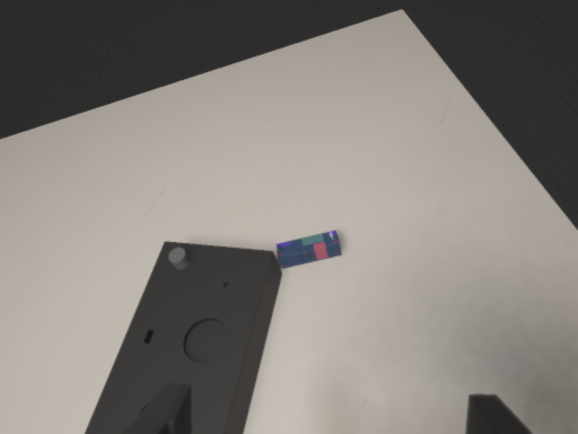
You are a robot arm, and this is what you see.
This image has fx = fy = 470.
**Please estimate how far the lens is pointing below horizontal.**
~53 degrees

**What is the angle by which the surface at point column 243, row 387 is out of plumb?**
~0 degrees

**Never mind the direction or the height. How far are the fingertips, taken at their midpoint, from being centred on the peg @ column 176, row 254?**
~9 inches

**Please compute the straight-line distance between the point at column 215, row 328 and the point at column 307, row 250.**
~4 inches

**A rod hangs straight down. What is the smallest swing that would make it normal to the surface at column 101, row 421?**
~0 degrees

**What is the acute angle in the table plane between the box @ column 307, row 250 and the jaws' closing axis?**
~11 degrees

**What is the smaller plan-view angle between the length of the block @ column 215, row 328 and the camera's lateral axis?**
~78 degrees

